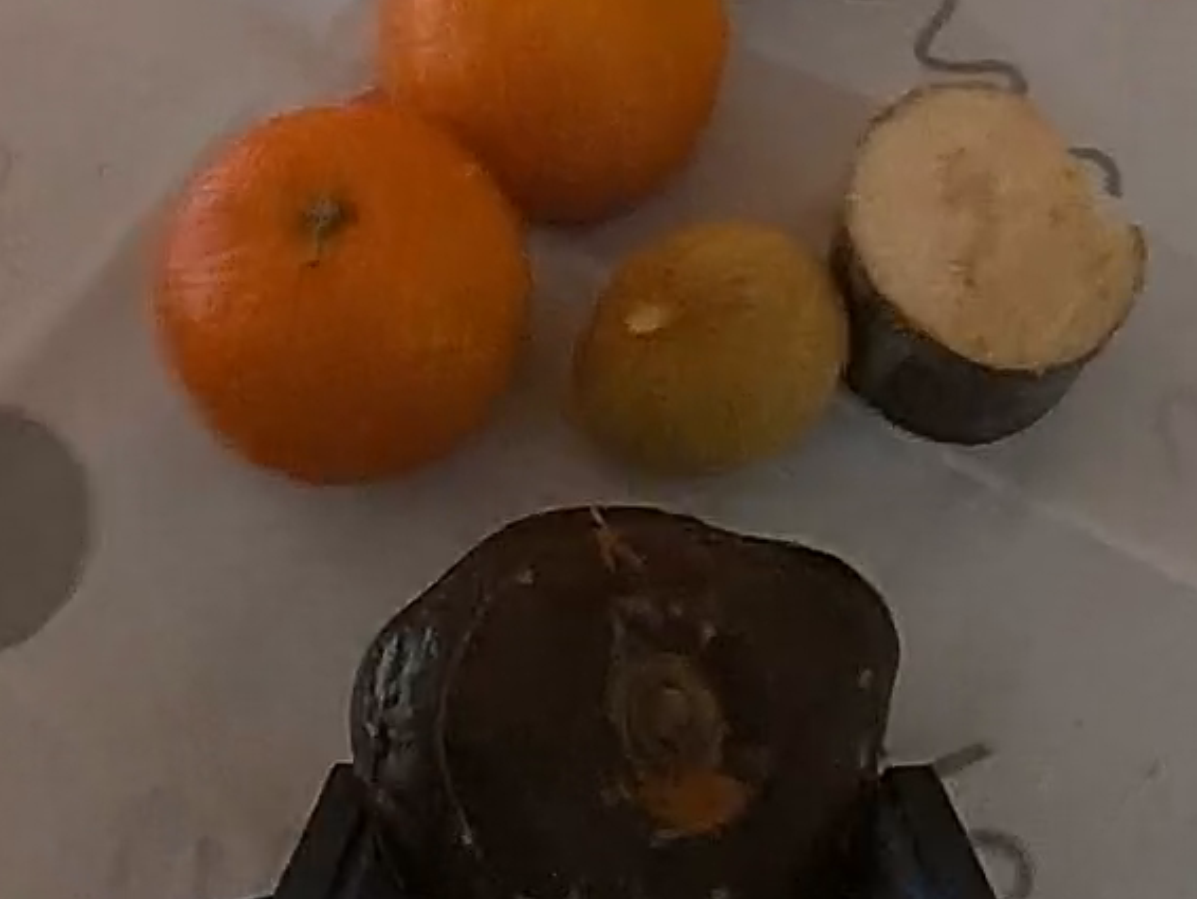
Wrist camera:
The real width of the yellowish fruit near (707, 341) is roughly 1.1 inches.
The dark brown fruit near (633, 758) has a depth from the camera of 4.1 inches.
